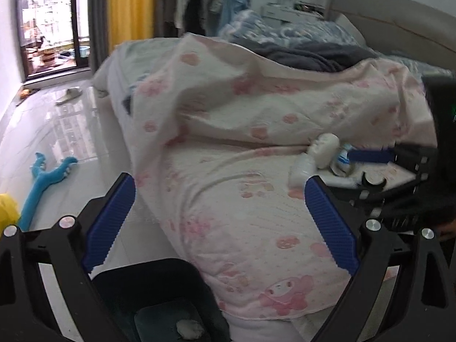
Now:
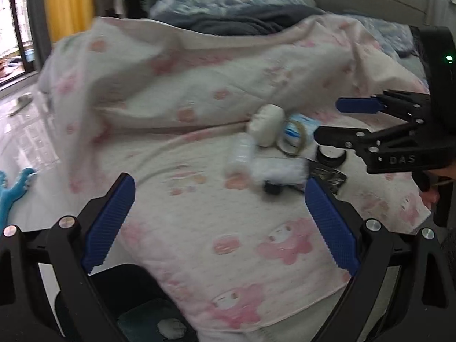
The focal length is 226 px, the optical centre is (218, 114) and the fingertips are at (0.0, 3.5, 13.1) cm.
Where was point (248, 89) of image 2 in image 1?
[312, 118]
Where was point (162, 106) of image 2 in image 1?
[239, 121]
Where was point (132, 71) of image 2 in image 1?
[217, 86]
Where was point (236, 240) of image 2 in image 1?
[296, 238]
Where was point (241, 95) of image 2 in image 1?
[305, 122]
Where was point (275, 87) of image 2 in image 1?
[333, 118]
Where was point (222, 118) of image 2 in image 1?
[288, 139]
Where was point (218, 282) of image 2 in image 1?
[277, 272]
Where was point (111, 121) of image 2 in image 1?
[189, 127]
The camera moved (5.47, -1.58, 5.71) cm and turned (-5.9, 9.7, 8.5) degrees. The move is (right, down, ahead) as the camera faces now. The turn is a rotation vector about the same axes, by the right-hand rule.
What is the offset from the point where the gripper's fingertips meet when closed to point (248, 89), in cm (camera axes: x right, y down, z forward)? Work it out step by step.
Same point in image 1: (312, 118)
Lens distortion: too large to triangulate
Depth by eye ≈ 36.2 cm
Right of the camera = (x - centre x) · depth / focal length = (248 - 218) · 36.2 / 226 = 4.8 cm
Down from the camera = (y - centre y) · depth / focal length = (89 - 114) · 36.2 / 226 = -4.0 cm
Offset = (right, down, depth) - fingertips = (4.8, -4.0, 36.2) - (0.0, 3.5, 13.1) = (4.8, -7.5, 23.1) cm
Between the fingers? no
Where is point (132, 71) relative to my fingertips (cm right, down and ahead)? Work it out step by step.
Same point in image 1: (217, 86)
Lens distortion: too large to triangulate
Depth by eye ≈ 32.4 cm
Right of the camera ≈ -13.2 cm
Down from the camera ≈ -6.6 cm
Offset = (right, down, depth) - fingertips = (-13.2, -6.6, 32.4) - (0.0, 3.5, 13.1) = (-13.2, -10.1, 19.3) cm
Between the fingers? no
